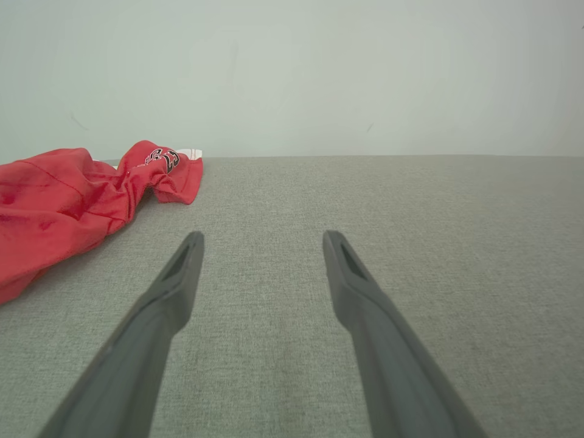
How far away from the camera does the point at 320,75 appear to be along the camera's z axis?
582 mm

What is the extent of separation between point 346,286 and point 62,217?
0.234 m

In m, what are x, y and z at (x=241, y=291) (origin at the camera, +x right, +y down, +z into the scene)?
(-0.038, 0.056, 0.220)

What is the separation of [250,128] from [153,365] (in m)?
0.594

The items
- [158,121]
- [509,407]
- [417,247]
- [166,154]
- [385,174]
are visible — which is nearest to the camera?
[509,407]

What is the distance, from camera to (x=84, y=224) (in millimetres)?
228

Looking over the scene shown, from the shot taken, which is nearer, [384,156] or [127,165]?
[127,165]

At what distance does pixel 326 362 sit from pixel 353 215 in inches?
6.34

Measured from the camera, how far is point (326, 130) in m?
0.635

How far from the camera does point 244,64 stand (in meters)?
0.554

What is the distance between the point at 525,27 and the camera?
22.97 inches

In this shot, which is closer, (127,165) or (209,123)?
(127,165)

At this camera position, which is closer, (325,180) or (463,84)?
(325,180)

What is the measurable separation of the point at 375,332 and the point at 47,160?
285mm

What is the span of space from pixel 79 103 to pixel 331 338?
64.6 centimetres

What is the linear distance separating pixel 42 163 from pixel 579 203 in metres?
0.561

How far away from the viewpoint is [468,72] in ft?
2.011

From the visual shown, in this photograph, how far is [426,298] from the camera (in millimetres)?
228

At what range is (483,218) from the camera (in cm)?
32.0

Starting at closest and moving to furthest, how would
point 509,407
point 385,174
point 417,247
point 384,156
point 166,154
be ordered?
point 509,407, point 417,247, point 166,154, point 385,174, point 384,156

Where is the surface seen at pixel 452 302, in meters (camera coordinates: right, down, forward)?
(0.120, 0.062, 0.227)

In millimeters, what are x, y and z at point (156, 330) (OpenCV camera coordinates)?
(-33, 27, 67)

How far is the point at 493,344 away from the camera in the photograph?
7.99 inches
